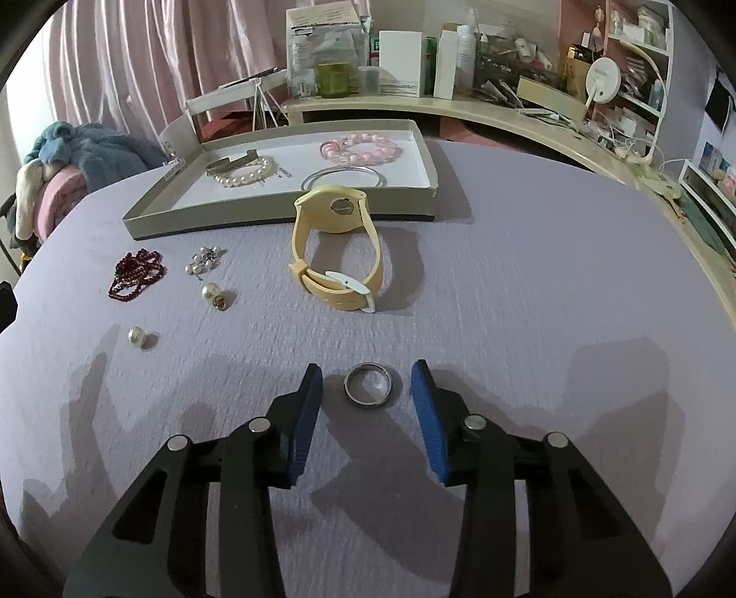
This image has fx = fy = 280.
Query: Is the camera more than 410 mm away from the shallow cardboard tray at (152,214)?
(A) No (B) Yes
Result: A
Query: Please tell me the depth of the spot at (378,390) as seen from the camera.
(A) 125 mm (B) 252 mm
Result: A
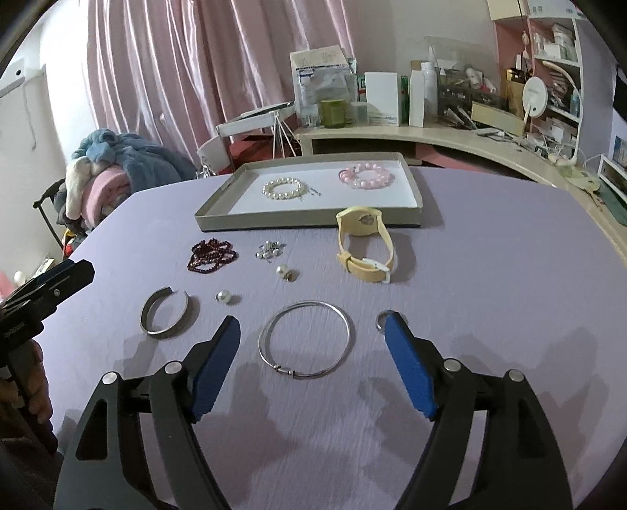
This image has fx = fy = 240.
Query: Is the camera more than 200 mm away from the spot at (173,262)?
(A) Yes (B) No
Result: A
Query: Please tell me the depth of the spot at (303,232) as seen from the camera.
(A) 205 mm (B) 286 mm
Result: B
